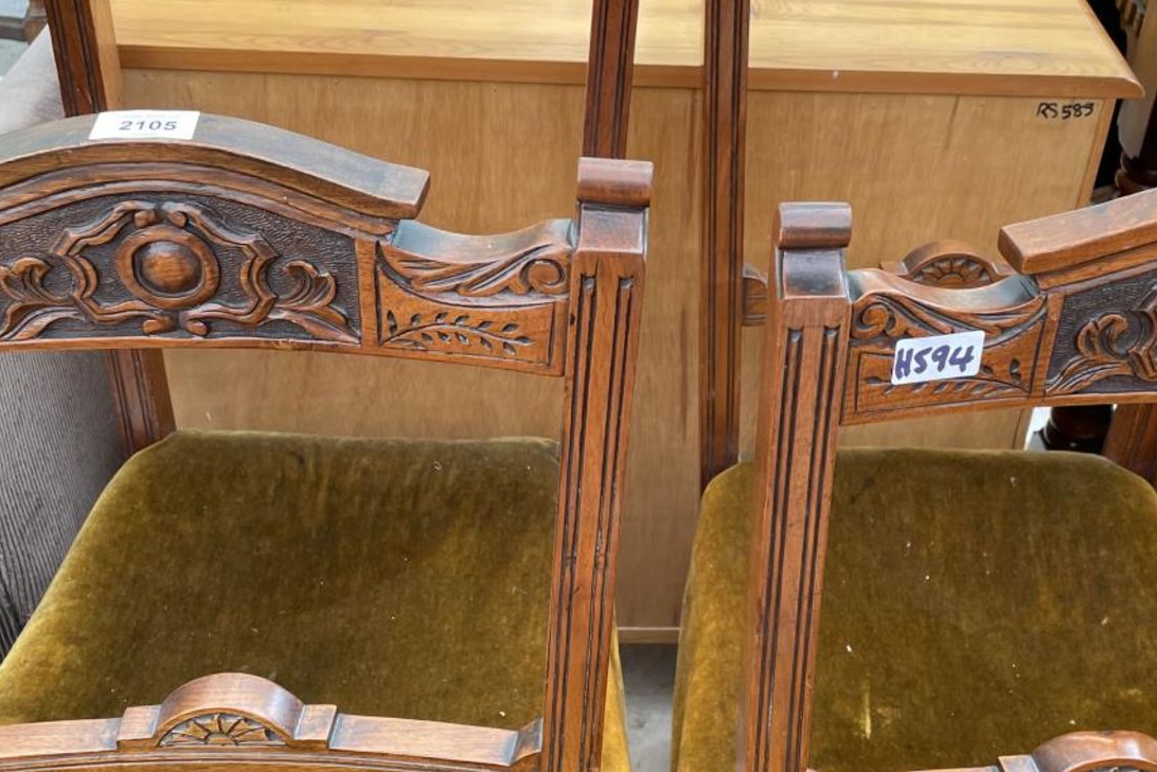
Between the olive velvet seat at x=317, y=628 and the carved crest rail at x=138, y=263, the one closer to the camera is the carved crest rail.
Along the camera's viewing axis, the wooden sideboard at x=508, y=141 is 143 cm out.
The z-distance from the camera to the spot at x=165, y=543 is 126 cm.
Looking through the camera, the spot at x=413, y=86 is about 140 cm away.
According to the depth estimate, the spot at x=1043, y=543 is 129 cm from the camera.
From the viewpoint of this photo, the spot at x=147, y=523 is 127 cm away.
